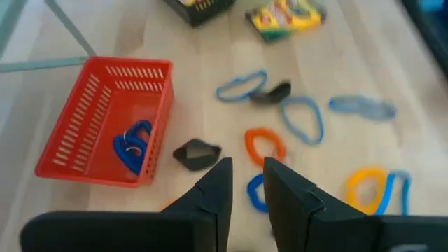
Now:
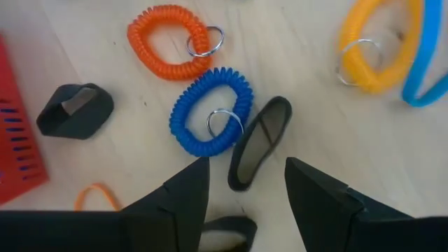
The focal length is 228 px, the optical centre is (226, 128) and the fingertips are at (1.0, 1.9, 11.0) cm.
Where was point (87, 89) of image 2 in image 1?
[206, 149]
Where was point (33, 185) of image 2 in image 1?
[147, 179]
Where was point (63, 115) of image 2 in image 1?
[185, 155]
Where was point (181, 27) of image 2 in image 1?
[273, 142]
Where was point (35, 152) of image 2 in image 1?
[153, 159]
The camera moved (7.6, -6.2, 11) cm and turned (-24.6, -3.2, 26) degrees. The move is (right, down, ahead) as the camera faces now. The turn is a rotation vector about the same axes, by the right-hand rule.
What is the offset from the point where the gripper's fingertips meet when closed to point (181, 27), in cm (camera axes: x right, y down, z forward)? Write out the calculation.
In image 1: (273, 142)
Lens distortion: small
With the camera's turn undone = (273, 142) rotated by (24.6, 3.2, -26) degrees = (269, 15)
Parallax in x = 269 − 181 = 88 px
Pixels from centre = 269 − 226 = 43 px
Depth = (focal length × move right − pixels from centre × move ahead) / parallax = (228 × 7.6 − 43 × 11) / 88 = (1732.8 − 473) / 88 = 1259.8 / 88 = 14.3 cm
Right of the camera = (x − centre x) × depth / focal length = (181 − 226) × 14.3 / 228 = -2.8 cm
Down from the camera = (y − centre y) × depth / focal length = (27 − 128) × 14.3 / 228 = -6.3 cm
From the fingertips = (right, down, depth) − fingertips = (-2.8, -6.3, 14.3) − (1.0, 1.9, 11.0) = (-3.8, -8.2, 3.3) cm
Between the fingers? no
